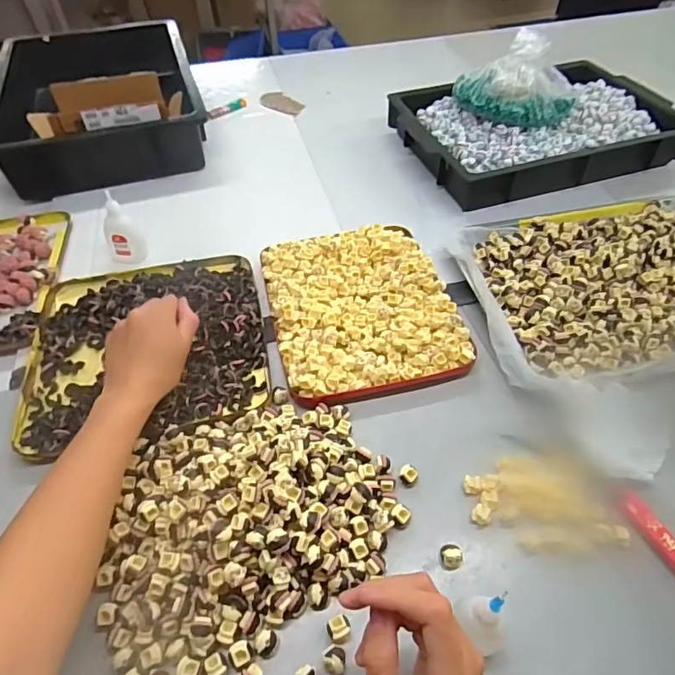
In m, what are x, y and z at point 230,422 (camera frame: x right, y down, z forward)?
(-0.103, 0.082, 0.465)

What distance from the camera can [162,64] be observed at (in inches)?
40.13

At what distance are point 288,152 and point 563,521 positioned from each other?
0.687 metres

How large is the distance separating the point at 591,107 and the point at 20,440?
887 millimetres

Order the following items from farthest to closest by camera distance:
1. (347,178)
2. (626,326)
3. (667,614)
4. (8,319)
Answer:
1. (347,178)
2. (8,319)
3. (626,326)
4. (667,614)

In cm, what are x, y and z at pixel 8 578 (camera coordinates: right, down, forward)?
(-19.5, 14.4, 28.8)

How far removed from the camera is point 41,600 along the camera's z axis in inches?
11.42

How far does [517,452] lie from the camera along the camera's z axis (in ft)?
1.453

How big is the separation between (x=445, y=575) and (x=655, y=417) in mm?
228

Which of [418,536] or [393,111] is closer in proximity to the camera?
[418,536]

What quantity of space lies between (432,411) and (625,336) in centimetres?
22.0

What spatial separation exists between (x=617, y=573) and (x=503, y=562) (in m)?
0.087

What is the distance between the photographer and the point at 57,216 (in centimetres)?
68.8

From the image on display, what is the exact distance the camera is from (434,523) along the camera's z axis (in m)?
0.407

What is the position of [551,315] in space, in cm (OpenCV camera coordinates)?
(23.1, -2.4, 52.4)

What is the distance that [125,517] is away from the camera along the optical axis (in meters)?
0.405

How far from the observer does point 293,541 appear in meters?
0.361

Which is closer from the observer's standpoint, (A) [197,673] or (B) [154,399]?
(A) [197,673]

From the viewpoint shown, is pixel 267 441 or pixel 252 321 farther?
pixel 252 321

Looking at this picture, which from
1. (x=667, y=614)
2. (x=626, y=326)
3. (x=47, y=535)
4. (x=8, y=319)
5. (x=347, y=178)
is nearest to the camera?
(x=47, y=535)

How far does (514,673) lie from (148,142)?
76.4cm

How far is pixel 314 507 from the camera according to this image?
389 millimetres

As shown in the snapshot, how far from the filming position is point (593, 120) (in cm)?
74.4
